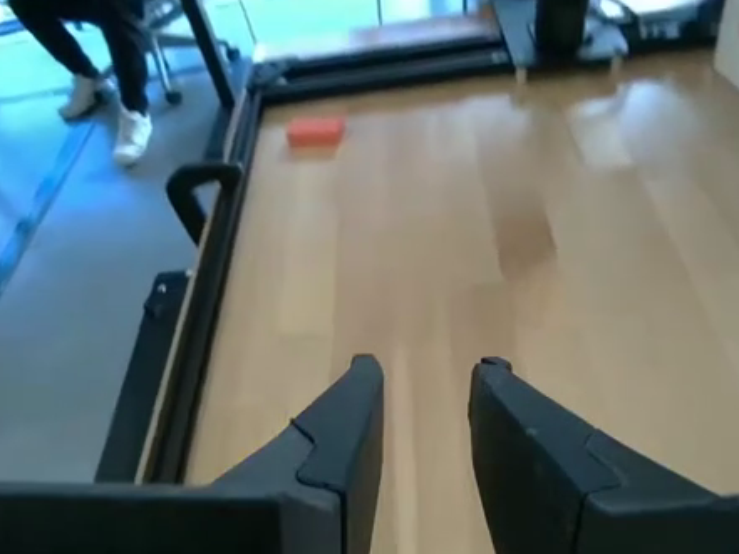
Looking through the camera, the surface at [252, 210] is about 0.6 m away.
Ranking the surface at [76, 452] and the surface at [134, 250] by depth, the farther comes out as the surface at [134, 250].
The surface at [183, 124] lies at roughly 2.3 m from the camera.
